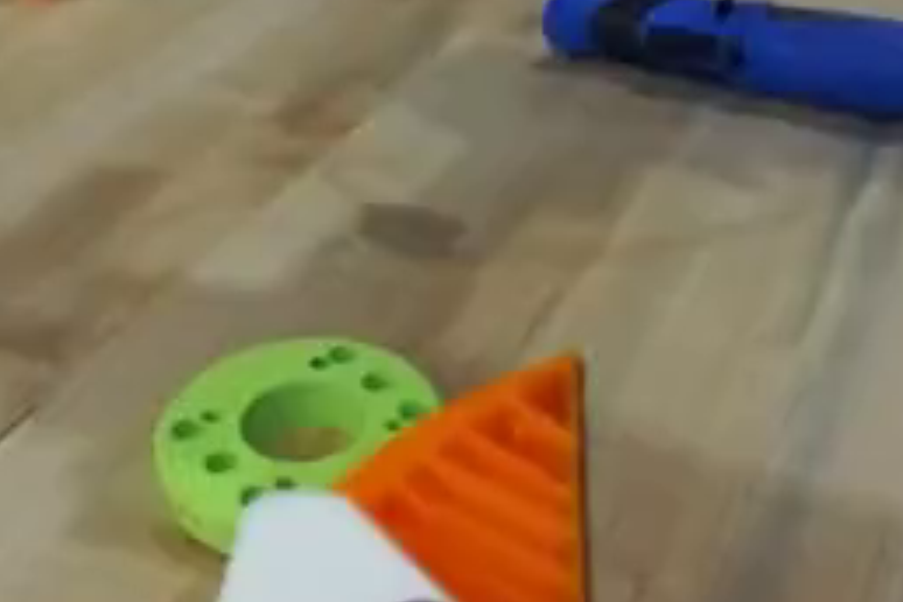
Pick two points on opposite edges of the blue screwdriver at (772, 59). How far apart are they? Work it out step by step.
Physical size ~ 4.0 cm
Opposite edges: (766, 95), (783, 9)
Size in the image = sqrt((783 - 766)**2 + (95 - 9)**2) = 88 px
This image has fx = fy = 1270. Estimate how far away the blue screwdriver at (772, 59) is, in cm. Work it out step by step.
Distance = focal length * physical size / size in the image = 1270 * 4.0 / 88 = 57.7 cm
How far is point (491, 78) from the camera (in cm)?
62.5
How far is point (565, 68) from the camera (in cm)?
63.7
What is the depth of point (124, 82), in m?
0.603
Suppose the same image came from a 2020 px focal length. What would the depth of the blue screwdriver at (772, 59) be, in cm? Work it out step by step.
Distance = focal length * physical size / size in the image = 2020 * 4.0 / 88 = 91.8 cm
